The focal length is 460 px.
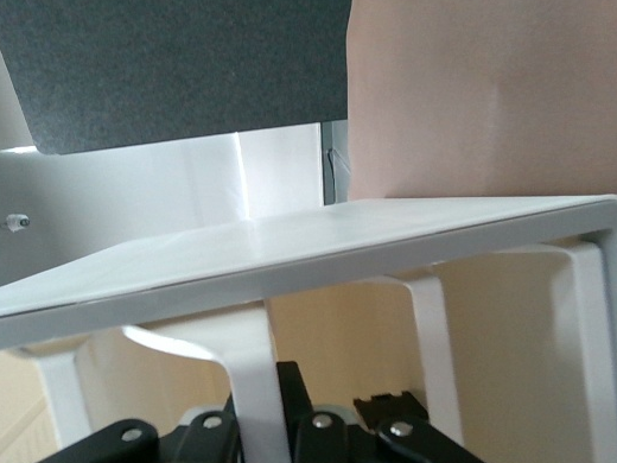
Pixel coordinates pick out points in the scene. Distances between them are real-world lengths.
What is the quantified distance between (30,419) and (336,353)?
0.150 meters

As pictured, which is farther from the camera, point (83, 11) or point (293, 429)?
point (83, 11)

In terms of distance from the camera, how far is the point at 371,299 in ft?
0.706

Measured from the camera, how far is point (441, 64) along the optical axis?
0.334 meters

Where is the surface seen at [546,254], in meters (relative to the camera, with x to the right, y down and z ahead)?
(0.098, 0.010, 0.191)

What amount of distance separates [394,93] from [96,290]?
0.351m

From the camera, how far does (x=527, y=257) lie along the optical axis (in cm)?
20.0

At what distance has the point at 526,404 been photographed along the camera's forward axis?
240 mm

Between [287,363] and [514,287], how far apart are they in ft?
0.396

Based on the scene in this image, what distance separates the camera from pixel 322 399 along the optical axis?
222 mm

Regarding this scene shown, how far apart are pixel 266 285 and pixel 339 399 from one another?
9.8cm

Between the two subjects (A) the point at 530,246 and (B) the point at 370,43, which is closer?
(A) the point at 530,246

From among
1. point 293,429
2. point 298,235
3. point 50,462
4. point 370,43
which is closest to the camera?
point 50,462

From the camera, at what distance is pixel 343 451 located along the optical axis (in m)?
0.105

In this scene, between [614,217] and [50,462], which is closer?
[50,462]

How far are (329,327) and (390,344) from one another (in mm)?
30

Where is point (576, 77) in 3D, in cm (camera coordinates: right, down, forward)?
(12.2, -7.0, 21.0)

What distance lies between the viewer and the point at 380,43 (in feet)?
1.475

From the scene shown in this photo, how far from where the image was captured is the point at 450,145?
0.339m

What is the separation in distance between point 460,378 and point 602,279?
9.4 cm

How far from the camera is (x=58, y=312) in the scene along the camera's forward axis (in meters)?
0.150

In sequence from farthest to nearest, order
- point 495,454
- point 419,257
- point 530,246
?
point 495,454, point 530,246, point 419,257

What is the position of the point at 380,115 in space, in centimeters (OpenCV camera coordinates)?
(7.5, -12.1, 48.2)
